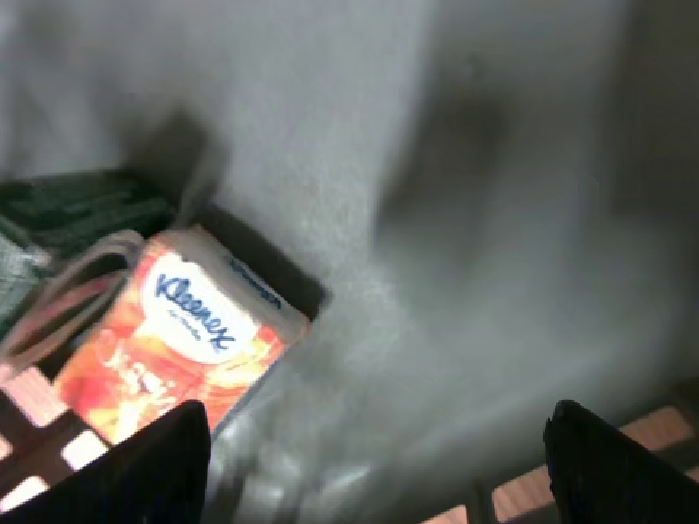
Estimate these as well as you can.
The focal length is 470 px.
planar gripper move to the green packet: Left: 3 in / up: 1 in.
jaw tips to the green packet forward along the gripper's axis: 1 in.
